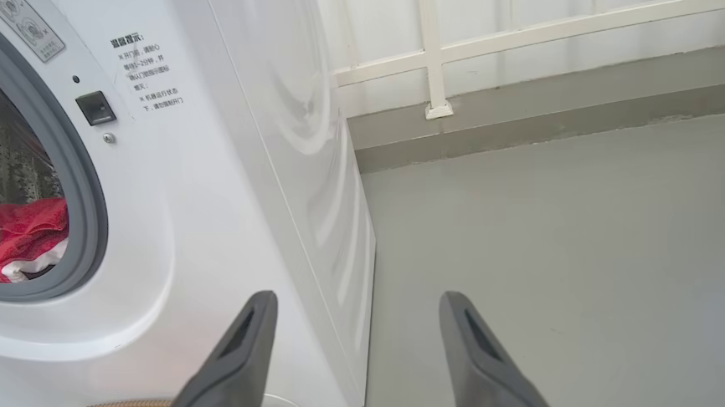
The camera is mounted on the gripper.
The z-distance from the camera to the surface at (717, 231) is 72.5cm.
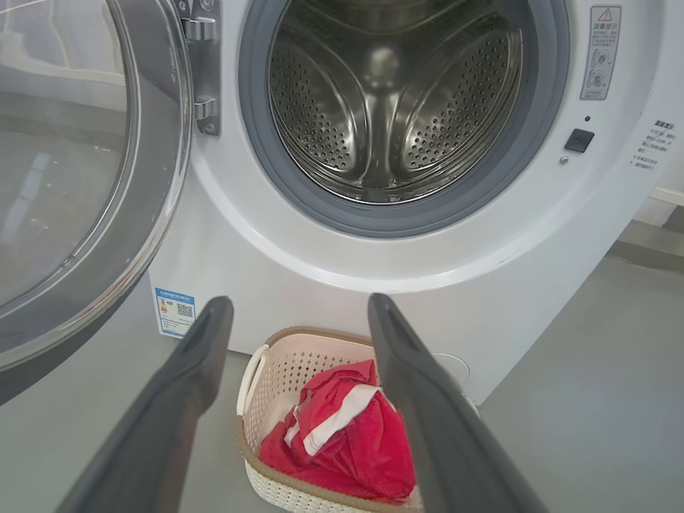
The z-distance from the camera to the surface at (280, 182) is 45.6cm.
